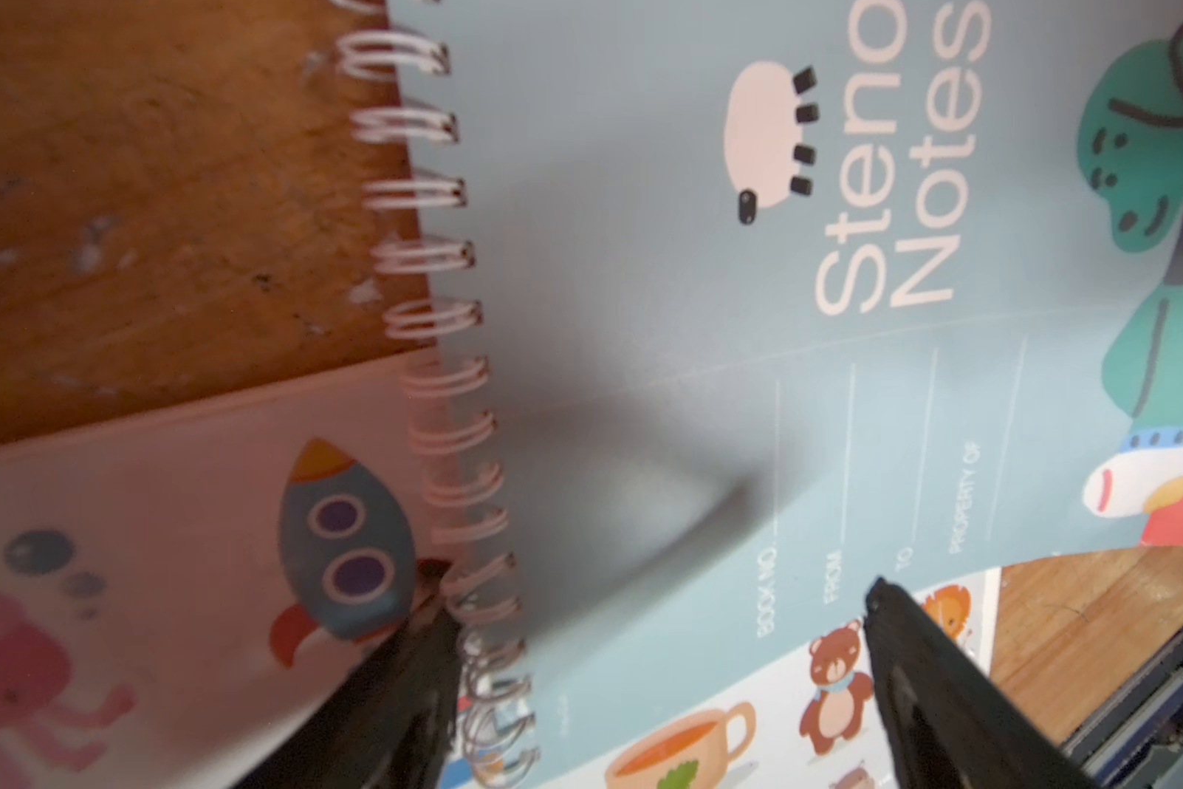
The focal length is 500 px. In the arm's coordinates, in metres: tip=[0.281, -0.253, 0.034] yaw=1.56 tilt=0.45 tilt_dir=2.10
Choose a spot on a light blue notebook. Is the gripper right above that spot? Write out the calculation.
Light blue notebook: at (664, 332)
Going straight down, the gripper lands at: (631, 582)
Gap right in the image ≈ 0.006 m
Gap up in the image ≈ 0.050 m
Image right, in the arm's axes = (cos(yaw), sin(yaw)) = (cos(1.56), sin(1.56)) = (0.011, 1.000)
Image up, in the arm's axes = (-sin(yaw), cos(yaw)) = (-1.000, 0.011)
Move = gap right × image right + gap up × image up = 0.006 × (0.011, 1.000) + 0.050 × (-1.000, 0.011) = (-0.050, 0.007) m
New position = tip + move = (0.281, -0.253) + (-0.050, 0.007) = (0.231, -0.246) m
Distance to move = √((-0.050)² + 0.007²) = 0.050 m
Lined up (within 0.02 m)? 0.050 ≥ 0.02, so no
